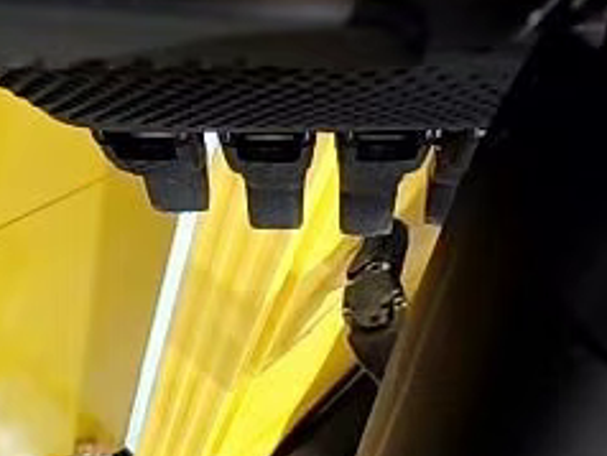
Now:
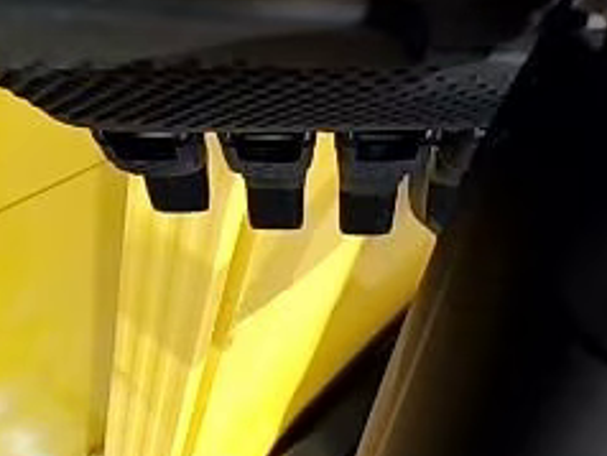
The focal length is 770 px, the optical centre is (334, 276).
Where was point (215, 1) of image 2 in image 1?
on the gripper
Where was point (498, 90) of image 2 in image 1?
on the gripper
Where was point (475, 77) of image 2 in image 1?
on the gripper
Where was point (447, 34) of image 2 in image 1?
on the gripper
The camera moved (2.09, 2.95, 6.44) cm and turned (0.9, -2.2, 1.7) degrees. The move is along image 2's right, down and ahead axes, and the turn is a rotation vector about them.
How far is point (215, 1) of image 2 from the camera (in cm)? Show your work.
In image 1: it moves with the camera, so can't triangulate
Estimated depth ≈ 5.5 cm
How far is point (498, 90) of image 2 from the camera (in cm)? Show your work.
In image 1: it moves with the camera, so can't triangulate
Estimated depth ≈ 8.8 cm
